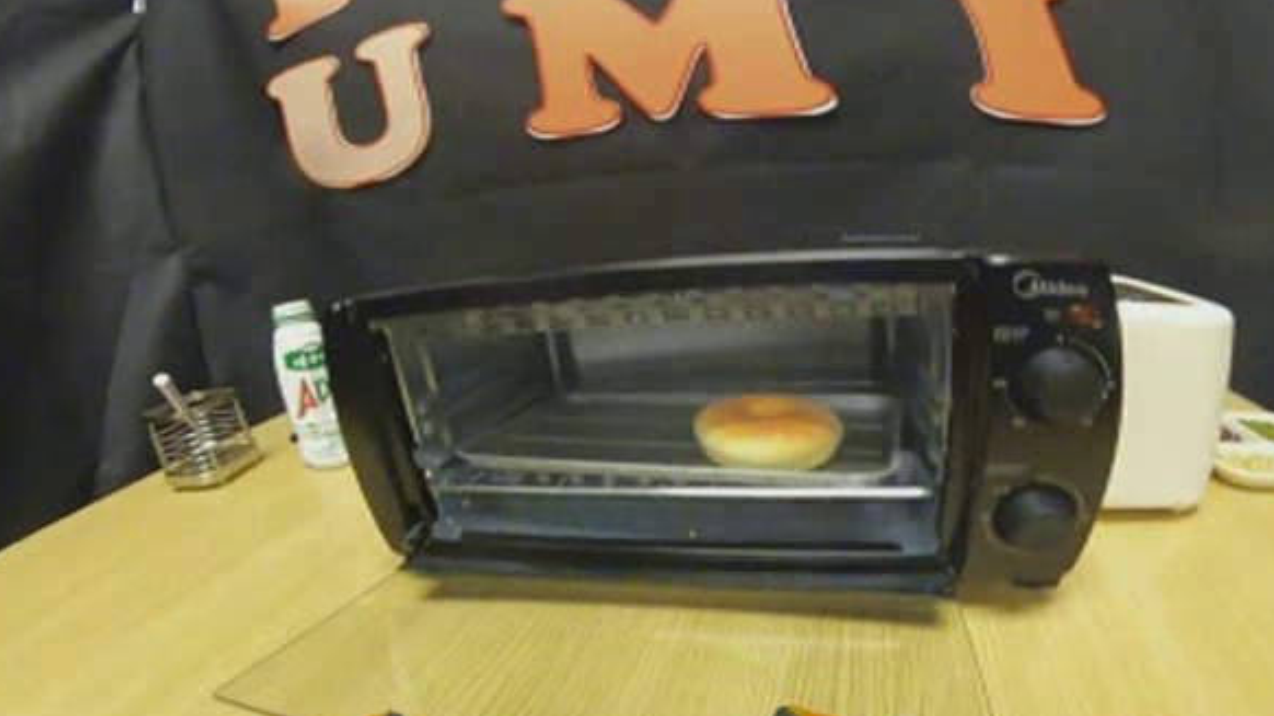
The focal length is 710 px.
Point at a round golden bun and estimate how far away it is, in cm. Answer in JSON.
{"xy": [769, 430], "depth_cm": 33.1}
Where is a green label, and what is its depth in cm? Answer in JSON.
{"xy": [305, 382], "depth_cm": 64.9}
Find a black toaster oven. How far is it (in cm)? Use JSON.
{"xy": [1014, 419], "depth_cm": 24.0}
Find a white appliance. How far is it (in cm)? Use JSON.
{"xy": [1170, 397], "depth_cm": 30.2}
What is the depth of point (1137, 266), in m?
0.605
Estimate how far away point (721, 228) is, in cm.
78.2
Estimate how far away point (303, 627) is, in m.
0.368
